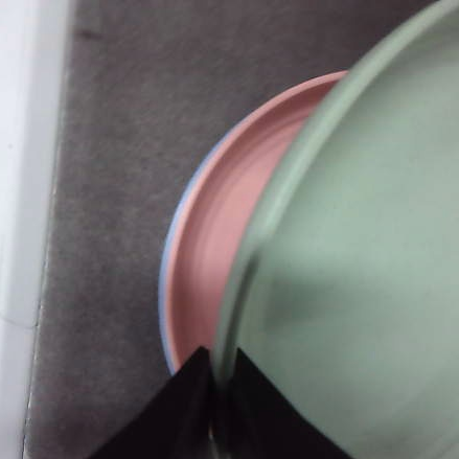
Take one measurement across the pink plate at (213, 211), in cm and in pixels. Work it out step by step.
True size ≈ 12.0 cm
Opposite edges: (162, 340), (284, 91)
Size in pixels = sqrt((284 - 162)^2 + (340 - 91)^2) = 277 px
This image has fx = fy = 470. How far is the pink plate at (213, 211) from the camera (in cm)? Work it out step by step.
Depth = focal length * true size / size in pixels = 470 * 12.0 / 277 = 20.4 cm
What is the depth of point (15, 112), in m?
0.20
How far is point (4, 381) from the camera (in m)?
0.21
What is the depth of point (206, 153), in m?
0.23
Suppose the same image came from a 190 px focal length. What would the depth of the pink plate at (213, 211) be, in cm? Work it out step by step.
Depth = focal length * true size / size in pixels = 190 * 12.0 / 277 = 8.2 cm
